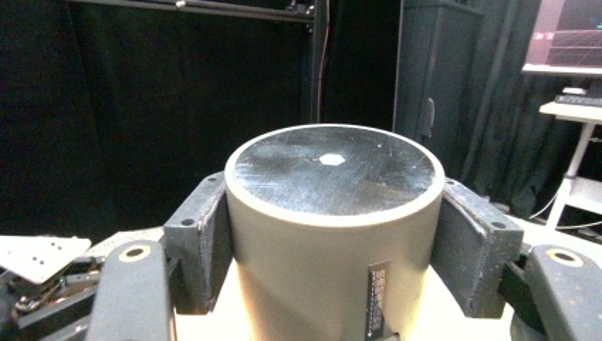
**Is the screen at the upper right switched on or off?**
It is switched on.

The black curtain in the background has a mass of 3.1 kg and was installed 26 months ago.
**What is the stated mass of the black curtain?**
3.1 kg

**The cup seen at [334, 176] is how far from the camera?**
8.3 centimeters

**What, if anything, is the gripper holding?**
The gripper is holding a pale cylindrical object with a dark, shiny top.

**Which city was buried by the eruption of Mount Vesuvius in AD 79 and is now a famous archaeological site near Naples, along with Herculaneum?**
The city was Pompeii.

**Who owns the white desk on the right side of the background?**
The photo cannot show this.

